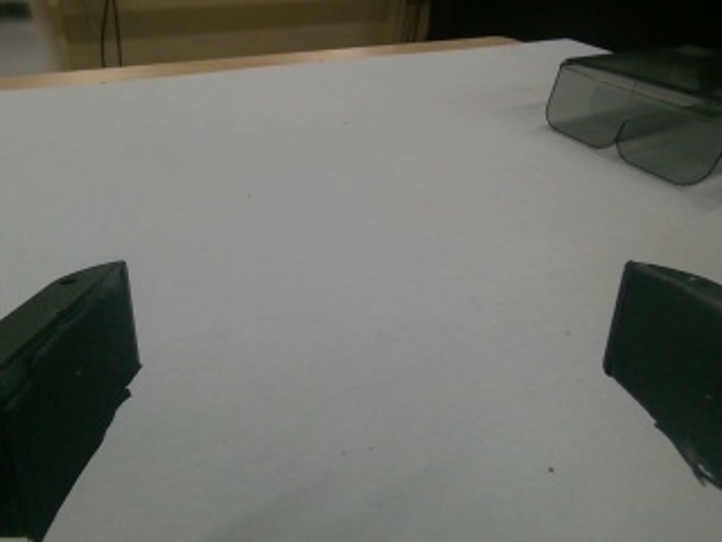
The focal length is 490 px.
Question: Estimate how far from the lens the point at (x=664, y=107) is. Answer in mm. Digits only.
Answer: 332

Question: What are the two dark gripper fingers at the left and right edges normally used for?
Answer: Gripping and picking up objects

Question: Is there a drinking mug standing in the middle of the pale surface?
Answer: No, the middle of the surface has no mug on it.

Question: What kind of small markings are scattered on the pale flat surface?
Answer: Tiny dark specks

